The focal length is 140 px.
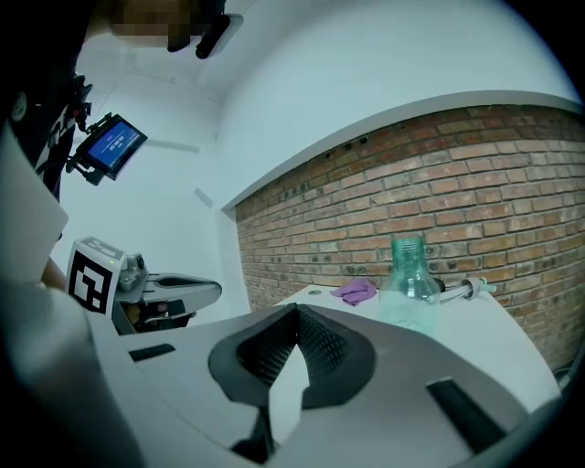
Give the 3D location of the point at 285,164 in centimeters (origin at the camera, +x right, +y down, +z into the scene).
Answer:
(-6.0, -38.0, 67.7)

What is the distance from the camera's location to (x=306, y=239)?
770 mm

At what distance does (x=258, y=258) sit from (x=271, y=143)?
2.727 ft

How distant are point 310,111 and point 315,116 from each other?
5.3cm

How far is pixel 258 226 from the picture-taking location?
1.07 meters

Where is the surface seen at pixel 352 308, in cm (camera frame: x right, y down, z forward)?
(19.4, 25.4, 43.3)

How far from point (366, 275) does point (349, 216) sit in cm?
27.8

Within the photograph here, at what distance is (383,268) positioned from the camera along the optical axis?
0.52 m

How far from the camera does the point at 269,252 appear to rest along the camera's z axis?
99.8 cm

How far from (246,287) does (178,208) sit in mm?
995

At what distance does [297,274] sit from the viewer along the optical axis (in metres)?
0.83

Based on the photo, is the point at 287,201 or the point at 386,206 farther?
the point at 287,201

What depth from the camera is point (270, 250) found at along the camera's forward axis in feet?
3.24

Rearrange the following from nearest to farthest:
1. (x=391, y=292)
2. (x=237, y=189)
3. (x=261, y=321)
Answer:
1. (x=261, y=321)
2. (x=391, y=292)
3. (x=237, y=189)

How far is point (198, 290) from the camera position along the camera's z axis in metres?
0.14

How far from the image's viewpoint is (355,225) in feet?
1.94

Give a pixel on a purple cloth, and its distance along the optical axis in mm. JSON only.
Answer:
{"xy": [355, 292], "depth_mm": 509}

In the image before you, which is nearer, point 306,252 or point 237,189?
point 306,252
